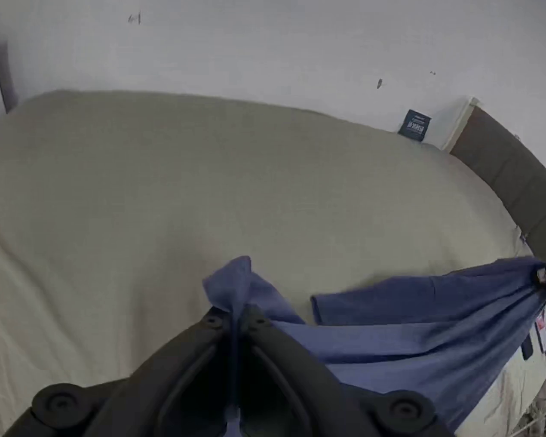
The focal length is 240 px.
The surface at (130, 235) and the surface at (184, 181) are 15.6 centimeters apart.
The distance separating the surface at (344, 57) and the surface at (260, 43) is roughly 32.7 centimeters.
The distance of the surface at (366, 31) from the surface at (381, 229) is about 75.4 centimeters.
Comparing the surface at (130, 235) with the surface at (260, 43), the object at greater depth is the surface at (260, 43).
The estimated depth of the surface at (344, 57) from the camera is 77.8 centimeters.
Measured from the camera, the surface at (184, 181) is 44.0 centimeters away.
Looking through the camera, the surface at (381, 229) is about 49.5 centimeters away.
